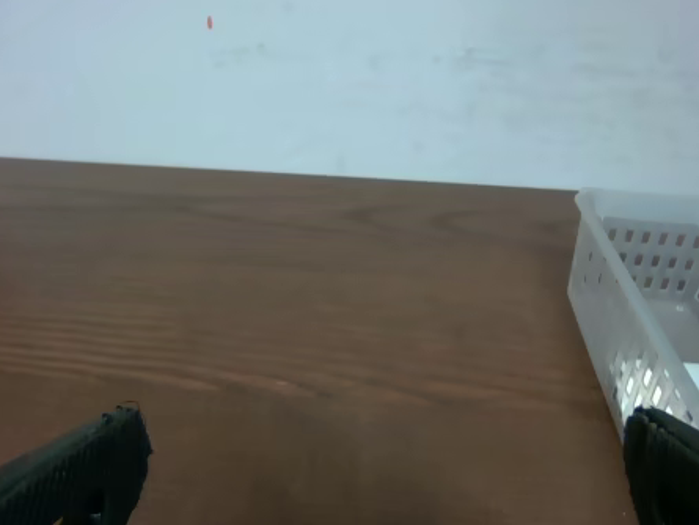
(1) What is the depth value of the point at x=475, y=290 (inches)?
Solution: About 16.7 inches
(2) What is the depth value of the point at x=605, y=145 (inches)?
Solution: About 21.9 inches
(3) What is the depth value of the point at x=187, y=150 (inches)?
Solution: About 24.3 inches
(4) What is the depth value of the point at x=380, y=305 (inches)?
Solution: About 15.9 inches
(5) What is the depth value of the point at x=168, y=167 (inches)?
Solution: About 24.9 inches
